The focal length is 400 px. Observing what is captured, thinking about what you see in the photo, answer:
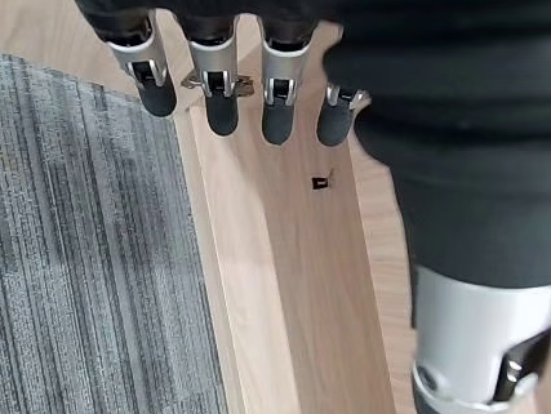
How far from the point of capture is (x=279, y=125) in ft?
0.576

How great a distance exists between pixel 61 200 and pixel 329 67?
1.924 ft

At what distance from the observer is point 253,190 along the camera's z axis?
67.7 cm

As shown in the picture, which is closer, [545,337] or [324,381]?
[545,337]

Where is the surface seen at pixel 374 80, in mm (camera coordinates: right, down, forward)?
(15, -19, 65)

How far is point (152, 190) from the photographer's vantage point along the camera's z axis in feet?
2.118

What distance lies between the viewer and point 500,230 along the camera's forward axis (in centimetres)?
6.5

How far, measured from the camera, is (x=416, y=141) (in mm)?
66

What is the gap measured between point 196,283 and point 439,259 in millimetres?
628

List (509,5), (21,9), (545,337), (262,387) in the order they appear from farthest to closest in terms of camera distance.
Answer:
1. (262,387)
2. (21,9)
3. (545,337)
4. (509,5)

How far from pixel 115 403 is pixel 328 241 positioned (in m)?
0.445

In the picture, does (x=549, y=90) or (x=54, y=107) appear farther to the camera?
(x=54, y=107)

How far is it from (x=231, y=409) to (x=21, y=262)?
1.304 feet

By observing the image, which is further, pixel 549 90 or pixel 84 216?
pixel 84 216

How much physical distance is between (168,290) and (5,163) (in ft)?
0.965

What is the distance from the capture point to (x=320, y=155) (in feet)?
2.516

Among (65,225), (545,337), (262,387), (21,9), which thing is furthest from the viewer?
(262,387)

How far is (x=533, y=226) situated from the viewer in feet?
0.208

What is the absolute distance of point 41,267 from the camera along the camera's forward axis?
0.537m

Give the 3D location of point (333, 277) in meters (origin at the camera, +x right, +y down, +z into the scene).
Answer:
(0.108, 0.132, 0.748)

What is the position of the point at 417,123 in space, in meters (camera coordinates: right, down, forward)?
(0.022, -0.013, 0.067)

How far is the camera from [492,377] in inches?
3.07

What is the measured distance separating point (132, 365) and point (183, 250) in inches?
7.71
